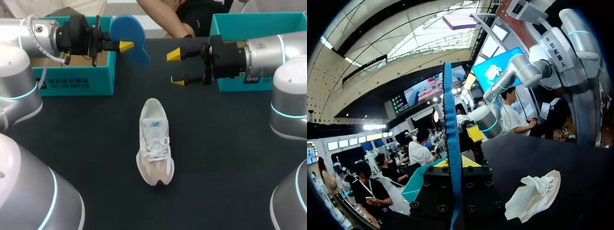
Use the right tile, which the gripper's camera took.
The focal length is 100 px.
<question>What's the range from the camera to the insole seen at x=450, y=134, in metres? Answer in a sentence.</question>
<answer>I'd estimate 0.06 m.</answer>
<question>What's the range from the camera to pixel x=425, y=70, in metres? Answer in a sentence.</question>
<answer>I'd estimate 5.22 m.</answer>
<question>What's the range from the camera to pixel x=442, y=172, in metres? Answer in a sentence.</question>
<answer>I'd estimate 0.07 m.</answer>
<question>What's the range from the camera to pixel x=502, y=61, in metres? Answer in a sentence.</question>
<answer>I'd estimate 1.46 m.</answer>
